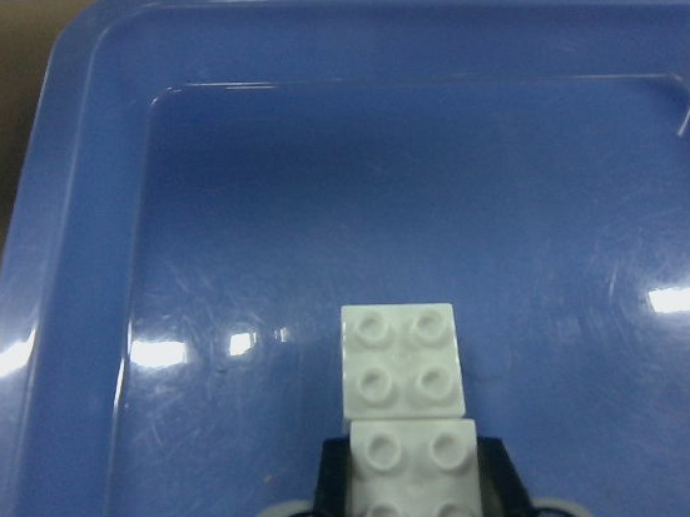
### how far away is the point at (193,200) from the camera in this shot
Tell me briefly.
The camera is 20.4 cm from the point at (193,200).

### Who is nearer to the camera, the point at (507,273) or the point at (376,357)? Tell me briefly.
Pretty sure it's the point at (376,357).

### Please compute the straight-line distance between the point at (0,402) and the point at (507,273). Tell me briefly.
It comes to 14.8 cm.

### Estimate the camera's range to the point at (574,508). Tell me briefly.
Somewhere near 14.9 cm.

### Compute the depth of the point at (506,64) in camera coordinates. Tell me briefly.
Its depth is about 23.1 cm.

